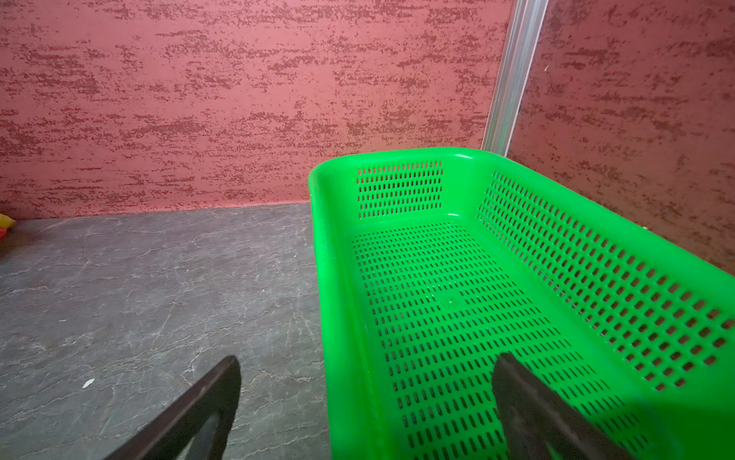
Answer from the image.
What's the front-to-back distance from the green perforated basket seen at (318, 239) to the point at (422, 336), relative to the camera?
Approx. 1.4 in.

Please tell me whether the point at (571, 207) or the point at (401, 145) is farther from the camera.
The point at (401, 145).

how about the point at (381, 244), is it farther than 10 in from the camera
Yes.

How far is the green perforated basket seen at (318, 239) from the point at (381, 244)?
Approx. 6.3 in.

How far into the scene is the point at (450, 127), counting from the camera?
Approx. 17.9 in.

